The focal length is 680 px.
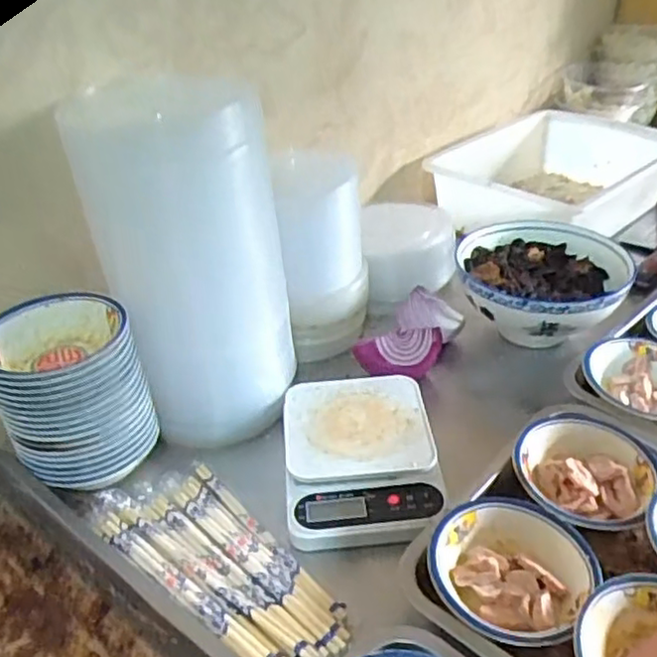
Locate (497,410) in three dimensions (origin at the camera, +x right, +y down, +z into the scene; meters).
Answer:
(0.190, 0.092, 0.763)

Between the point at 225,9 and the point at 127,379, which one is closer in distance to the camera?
the point at 127,379

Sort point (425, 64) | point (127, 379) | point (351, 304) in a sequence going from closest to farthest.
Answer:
point (127, 379), point (351, 304), point (425, 64)

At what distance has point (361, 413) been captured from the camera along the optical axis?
680mm

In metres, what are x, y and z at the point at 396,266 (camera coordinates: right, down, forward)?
(0.088, -0.080, 0.880)

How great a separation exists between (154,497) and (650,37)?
4.308 feet

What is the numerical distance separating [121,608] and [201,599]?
2.40 inches

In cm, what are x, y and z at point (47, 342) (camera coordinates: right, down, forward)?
(-25.9, 1.3, 63.1)

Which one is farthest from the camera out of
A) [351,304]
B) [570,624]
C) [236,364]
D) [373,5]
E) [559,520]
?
[373,5]

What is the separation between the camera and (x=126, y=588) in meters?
0.511

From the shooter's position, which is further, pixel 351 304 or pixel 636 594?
pixel 351 304

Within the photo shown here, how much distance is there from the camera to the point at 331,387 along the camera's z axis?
2.348 feet

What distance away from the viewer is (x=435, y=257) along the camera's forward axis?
88.2cm

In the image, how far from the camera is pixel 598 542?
1.918 feet

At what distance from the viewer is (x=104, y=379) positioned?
596mm

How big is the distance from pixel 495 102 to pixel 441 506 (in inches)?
34.24

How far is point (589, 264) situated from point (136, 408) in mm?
553

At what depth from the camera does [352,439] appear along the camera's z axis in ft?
2.129

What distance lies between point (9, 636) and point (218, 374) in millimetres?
286

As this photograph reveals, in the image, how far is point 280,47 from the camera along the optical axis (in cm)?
83.4

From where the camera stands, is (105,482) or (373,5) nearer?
(105,482)

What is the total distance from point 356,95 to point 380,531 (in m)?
0.602

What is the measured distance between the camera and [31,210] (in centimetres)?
65.3
